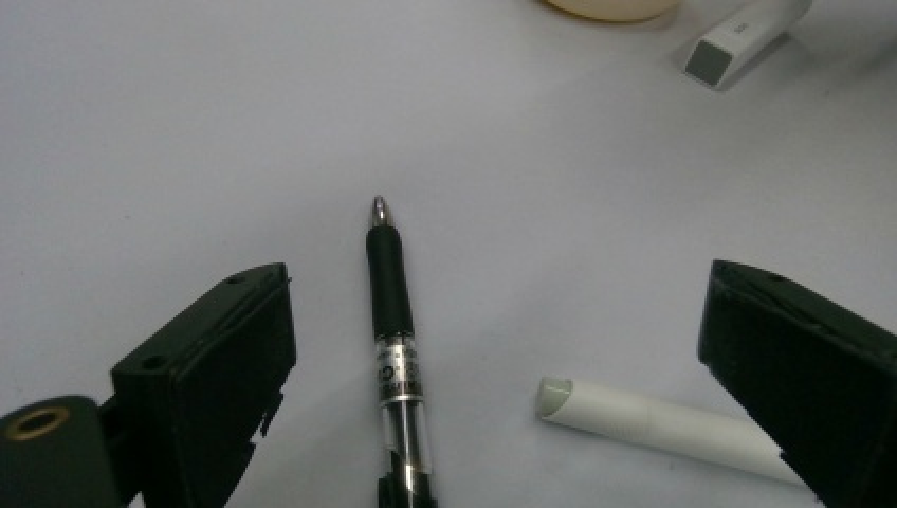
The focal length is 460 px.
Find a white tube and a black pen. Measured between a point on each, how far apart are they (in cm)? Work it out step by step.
White tube: pixel (654, 422), depth ≈ 12.3 cm
Black pen: pixel (392, 318), depth ≈ 13.4 cm
Difference across the image ≈ 7.6 cm
Depth difference = 13.4 − 12.3 = 1.1 cm
Straight-line distance = √(difference across the image² + depth difference²) = √(7.6² + 1.1²) = 7.7 cm
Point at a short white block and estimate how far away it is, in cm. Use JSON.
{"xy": [745, 32], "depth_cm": 21.6}
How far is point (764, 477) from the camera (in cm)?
12.5
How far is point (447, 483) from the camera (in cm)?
12.0
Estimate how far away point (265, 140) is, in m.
0.185
